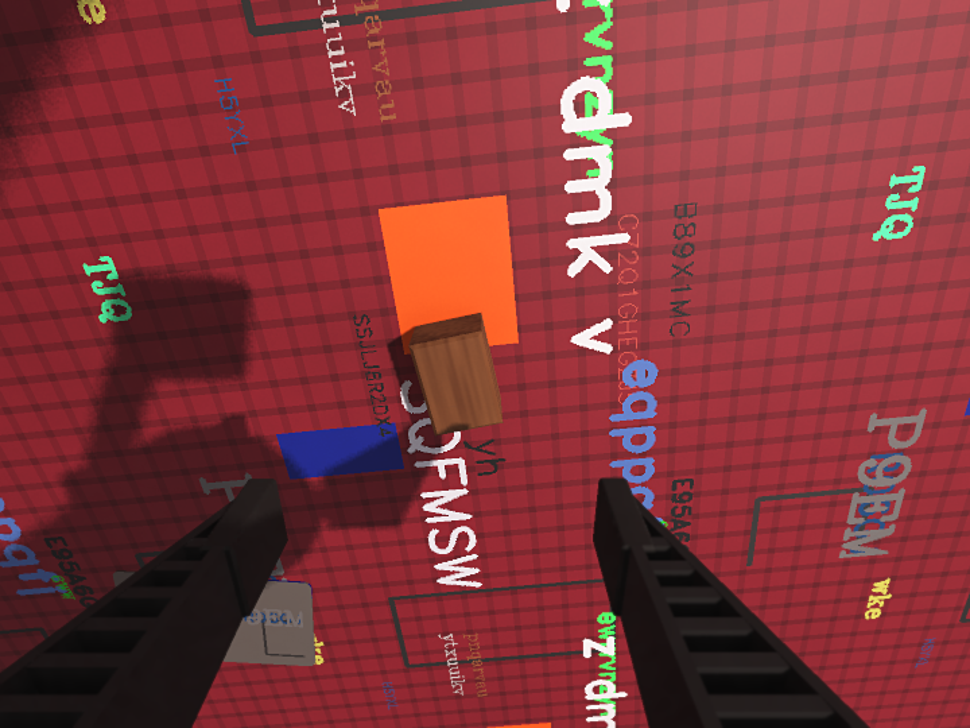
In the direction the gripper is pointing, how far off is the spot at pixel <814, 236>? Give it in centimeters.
roughly 8.6cm

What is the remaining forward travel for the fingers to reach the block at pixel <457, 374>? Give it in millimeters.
roughly 63mm

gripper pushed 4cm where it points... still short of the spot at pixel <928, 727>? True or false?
true

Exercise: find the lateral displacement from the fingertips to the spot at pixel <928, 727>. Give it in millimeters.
246mm to the right

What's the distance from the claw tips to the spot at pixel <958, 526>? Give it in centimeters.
roughly 24.3cm

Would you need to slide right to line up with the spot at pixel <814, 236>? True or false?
true

